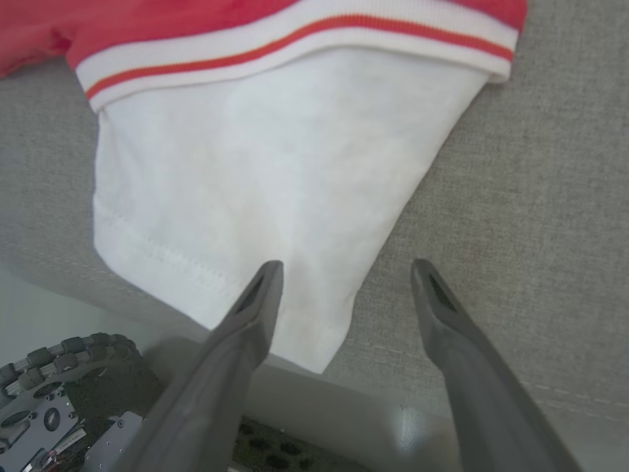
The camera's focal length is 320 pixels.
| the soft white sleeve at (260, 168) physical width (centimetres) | 9.5 |
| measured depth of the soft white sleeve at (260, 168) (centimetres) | 10.7 |
